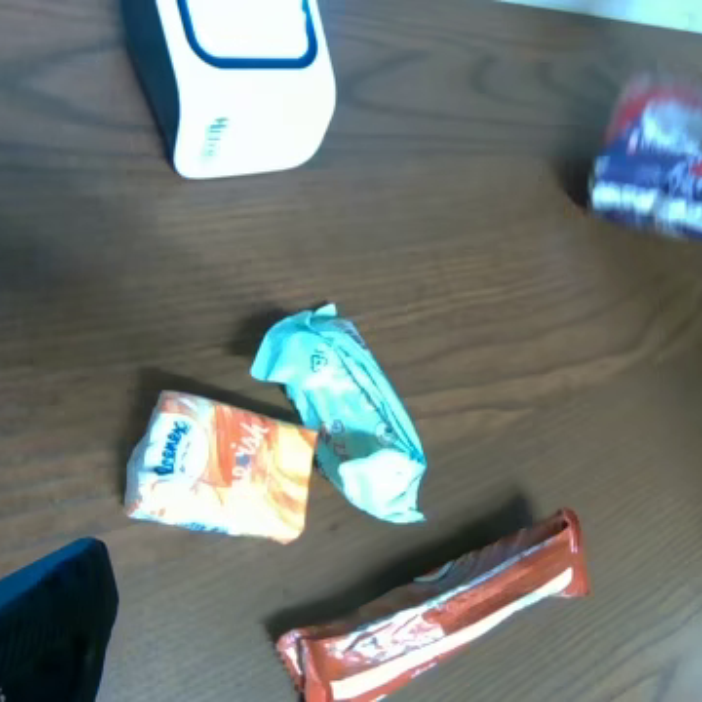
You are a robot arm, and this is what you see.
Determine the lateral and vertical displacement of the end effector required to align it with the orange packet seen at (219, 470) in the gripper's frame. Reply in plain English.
It's 8.2cm to the left and 9.2cm down.
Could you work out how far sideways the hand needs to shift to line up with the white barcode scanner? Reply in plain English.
Close to 9.1cm to the left.
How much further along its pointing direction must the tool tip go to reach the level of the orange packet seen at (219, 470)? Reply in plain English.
Close to 14.9cm.
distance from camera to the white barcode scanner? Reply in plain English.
Depth: 30.8cm.
